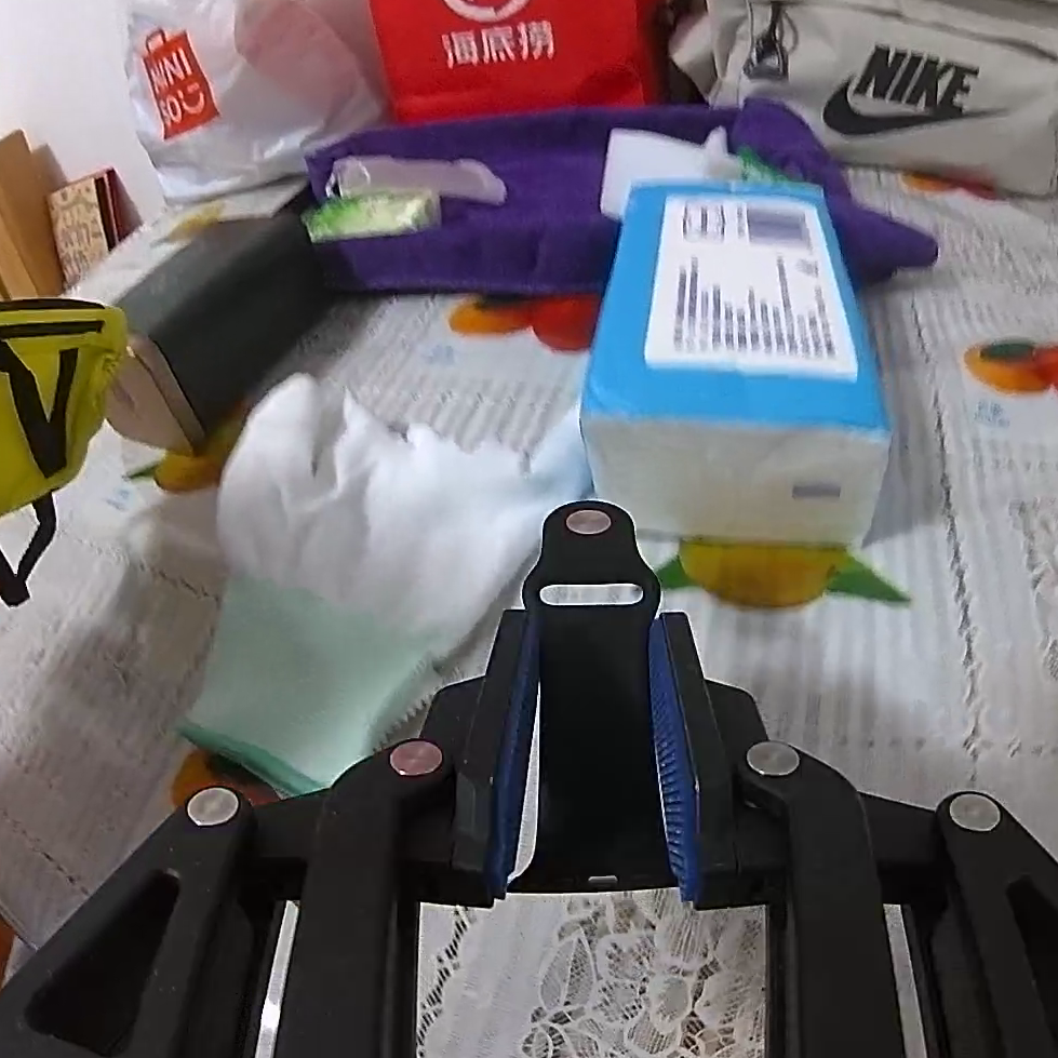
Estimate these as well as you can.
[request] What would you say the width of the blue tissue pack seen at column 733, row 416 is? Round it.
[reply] roughly 9 cm
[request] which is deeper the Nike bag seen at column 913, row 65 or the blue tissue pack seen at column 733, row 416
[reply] the Nike bag
